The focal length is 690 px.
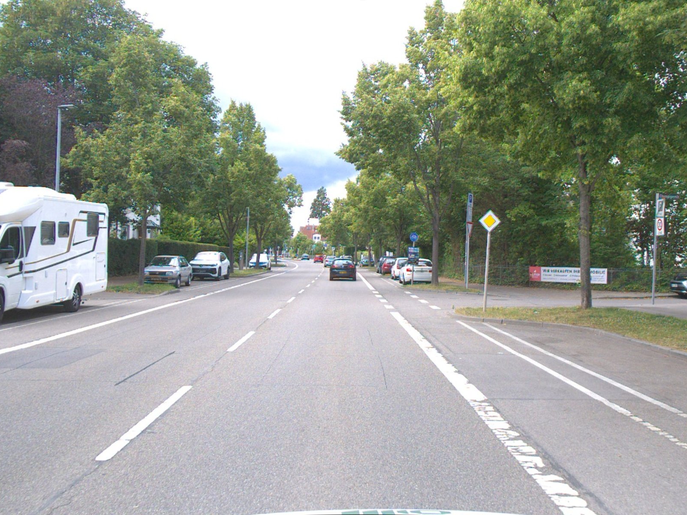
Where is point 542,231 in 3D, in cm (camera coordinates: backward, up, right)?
(-3445, 125, 996)

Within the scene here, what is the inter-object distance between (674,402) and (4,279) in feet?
41.3

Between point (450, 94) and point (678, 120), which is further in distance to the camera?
point (450, 94)

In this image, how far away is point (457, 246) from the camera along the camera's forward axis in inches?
1763

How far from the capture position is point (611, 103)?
16.6 metres

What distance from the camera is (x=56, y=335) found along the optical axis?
13.2 metres

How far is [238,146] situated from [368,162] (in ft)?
60.0

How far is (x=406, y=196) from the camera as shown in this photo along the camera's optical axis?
53.2m

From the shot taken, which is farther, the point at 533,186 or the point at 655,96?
the point at 533,186

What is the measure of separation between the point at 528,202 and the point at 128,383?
28.5 meters

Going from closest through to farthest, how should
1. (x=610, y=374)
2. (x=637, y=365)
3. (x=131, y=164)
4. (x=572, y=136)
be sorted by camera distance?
(x=610, y=374) < (x=637, y=365) < (x=572, y=136) < (x=131, y=164)

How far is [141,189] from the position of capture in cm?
2502

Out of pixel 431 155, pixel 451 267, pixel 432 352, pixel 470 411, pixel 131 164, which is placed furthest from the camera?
pixel 451 267

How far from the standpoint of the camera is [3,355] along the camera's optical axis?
1044cm

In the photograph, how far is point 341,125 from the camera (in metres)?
33.0

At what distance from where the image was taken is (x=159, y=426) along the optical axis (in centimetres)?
639

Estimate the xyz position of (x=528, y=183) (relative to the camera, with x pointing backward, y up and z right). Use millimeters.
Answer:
(-35365, 3606, 9504)

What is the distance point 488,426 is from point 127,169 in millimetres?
23405

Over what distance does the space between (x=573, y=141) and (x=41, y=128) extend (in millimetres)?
22527

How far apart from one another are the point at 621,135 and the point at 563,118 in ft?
5.54

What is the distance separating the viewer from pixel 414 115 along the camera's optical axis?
1200 inches

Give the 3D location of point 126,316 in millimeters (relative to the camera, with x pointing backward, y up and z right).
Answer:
(-17213, -1382, -5334)

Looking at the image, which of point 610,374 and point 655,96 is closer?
point 610,374
